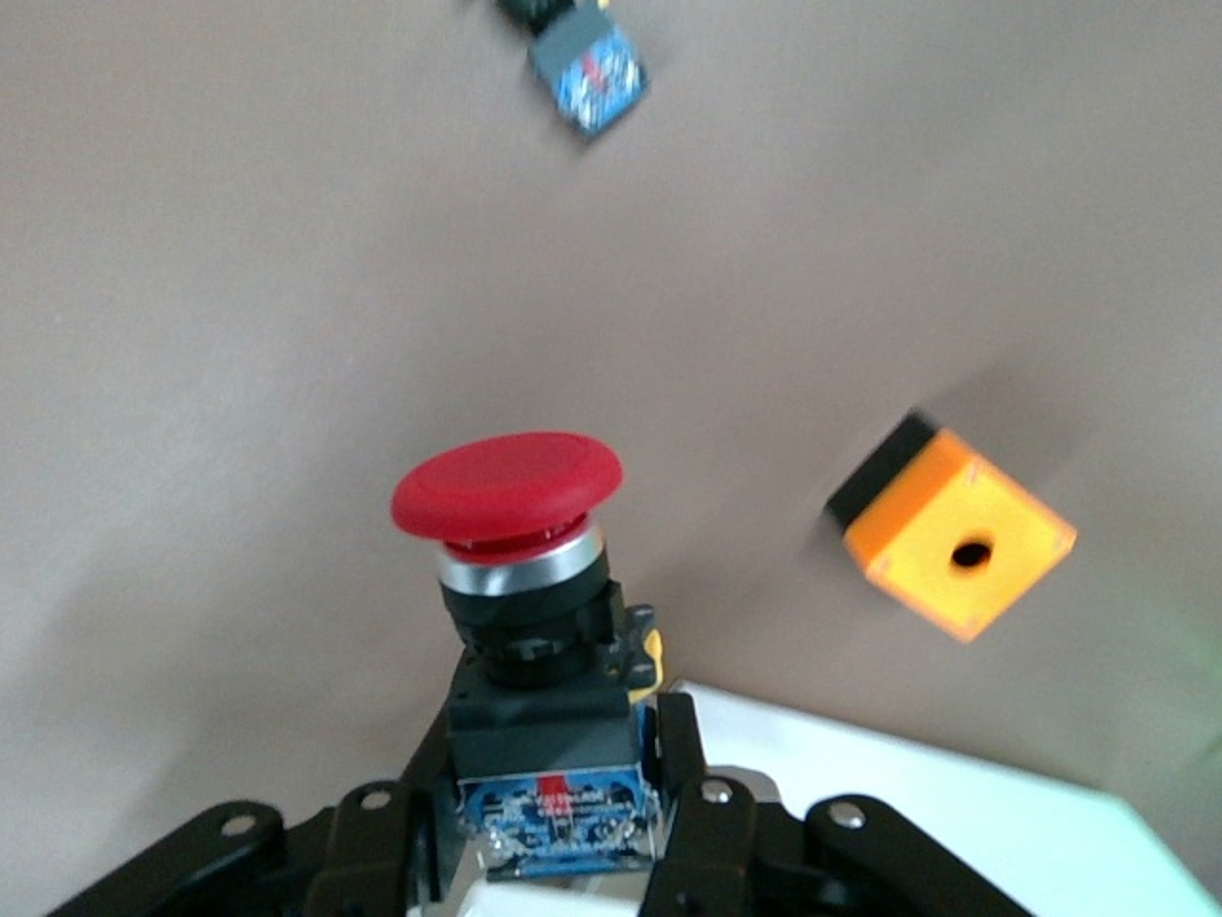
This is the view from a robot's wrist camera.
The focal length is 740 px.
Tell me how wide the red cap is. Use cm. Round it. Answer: around 4 centimeters
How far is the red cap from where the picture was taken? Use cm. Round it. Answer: around 12 centimeters
